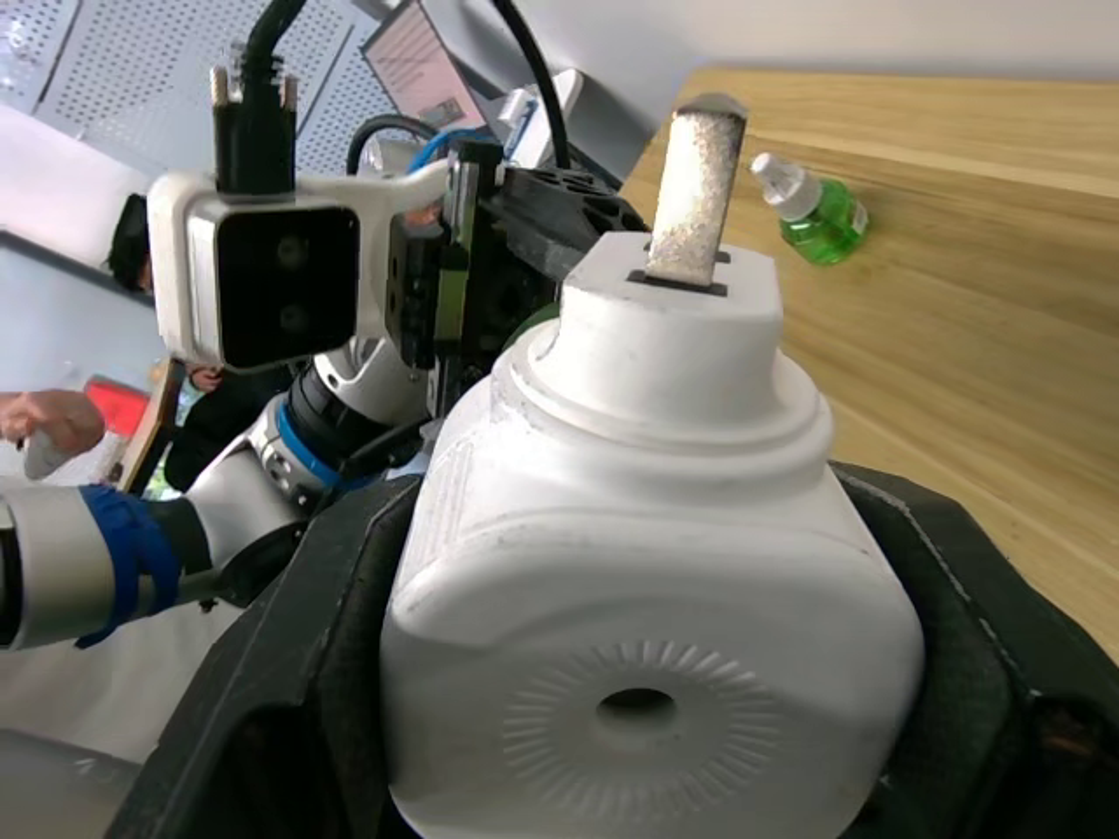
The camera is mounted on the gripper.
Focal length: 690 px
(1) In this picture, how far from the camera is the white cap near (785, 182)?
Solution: ~0.382 m
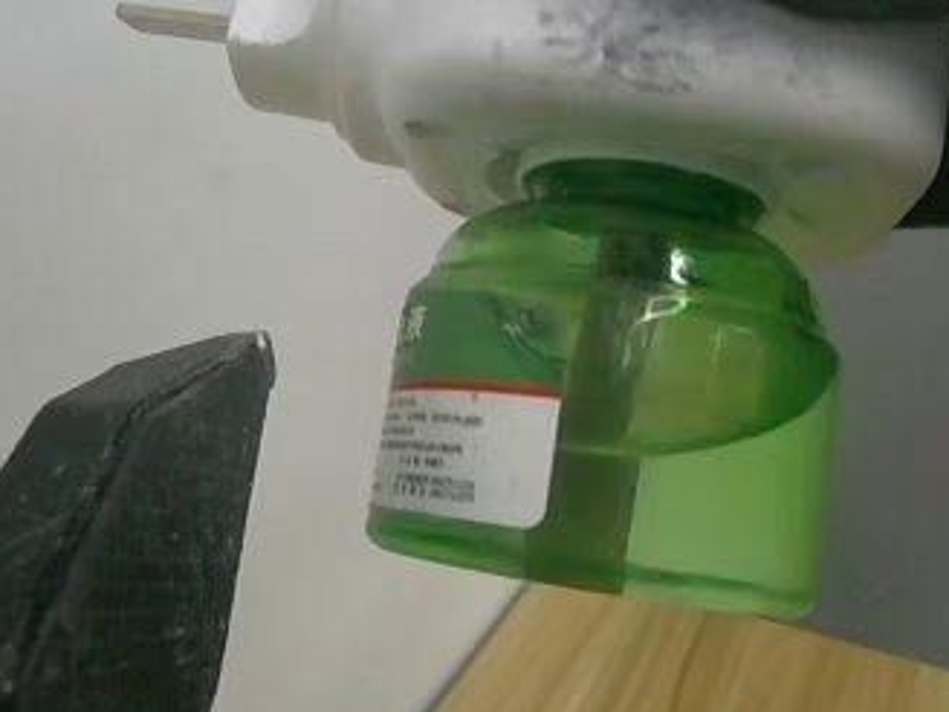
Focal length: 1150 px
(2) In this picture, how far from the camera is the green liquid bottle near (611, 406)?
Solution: ~0.093 m
